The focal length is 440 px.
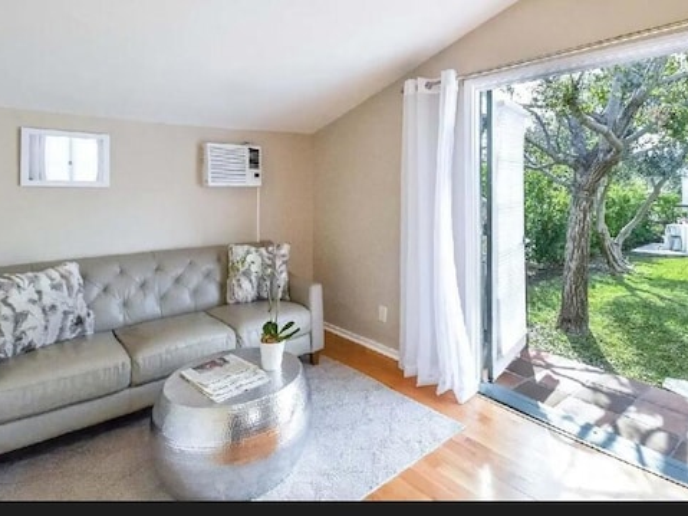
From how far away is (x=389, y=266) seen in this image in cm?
330

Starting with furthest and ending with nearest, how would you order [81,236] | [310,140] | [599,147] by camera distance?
[310,140], [81,236], [599,147]

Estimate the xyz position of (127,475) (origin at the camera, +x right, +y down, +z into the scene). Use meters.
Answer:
(-0.95, 0.96, 2.05)

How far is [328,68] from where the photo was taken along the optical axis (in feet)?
9.24

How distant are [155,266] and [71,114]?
3.42 feet

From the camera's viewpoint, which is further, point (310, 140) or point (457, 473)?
point (310, 140)

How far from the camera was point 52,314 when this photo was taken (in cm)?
246

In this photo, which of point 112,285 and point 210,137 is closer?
point 112,285

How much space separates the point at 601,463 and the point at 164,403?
196 centimetres

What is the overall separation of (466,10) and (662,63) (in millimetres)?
1066

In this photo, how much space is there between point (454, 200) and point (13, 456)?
2647 mm

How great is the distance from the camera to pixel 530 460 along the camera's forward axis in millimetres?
2010

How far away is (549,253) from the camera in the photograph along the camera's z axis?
2794 millimetres

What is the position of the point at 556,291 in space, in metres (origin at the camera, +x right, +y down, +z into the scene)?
(1.40, 0.22, 2.79)

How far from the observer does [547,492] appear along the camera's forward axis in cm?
180

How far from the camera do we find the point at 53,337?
2469 mm

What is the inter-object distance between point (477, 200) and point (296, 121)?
173 centimetres

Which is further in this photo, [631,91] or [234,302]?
[234,302]

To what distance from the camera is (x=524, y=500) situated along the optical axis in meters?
1.76

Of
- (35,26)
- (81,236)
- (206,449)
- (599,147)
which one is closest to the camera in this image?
(206,449)

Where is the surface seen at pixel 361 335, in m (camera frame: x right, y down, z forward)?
(0.15, 0.64, 3.63)

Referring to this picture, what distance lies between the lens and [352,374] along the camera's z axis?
9.95ft

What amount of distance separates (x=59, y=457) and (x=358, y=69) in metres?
2.68
